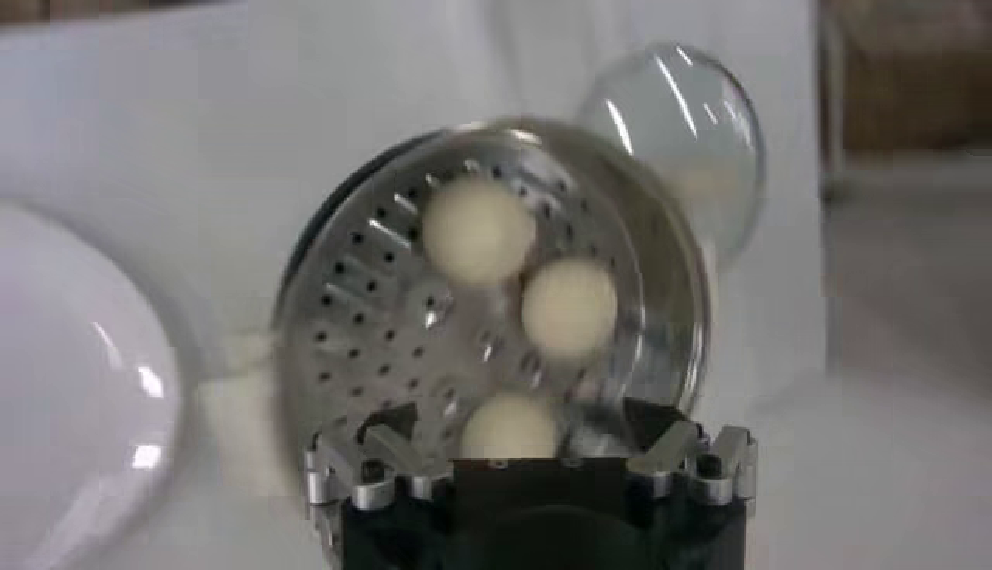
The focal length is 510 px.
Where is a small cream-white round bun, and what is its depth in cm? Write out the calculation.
Position in the image: (481, 226)
Opposite edges: (436, 196), (520, 270)
Apparent size = √((520 − 436)² + (270 − 196)²) = 112 px
True size ≈ 7.4 cm
Depth = focal length × true size ÷ apparent size = 510 × 7.4 ÷ 112 = 33.7 cm
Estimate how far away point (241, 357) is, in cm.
33.5
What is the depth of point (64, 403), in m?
0.410
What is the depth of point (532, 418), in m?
0.379
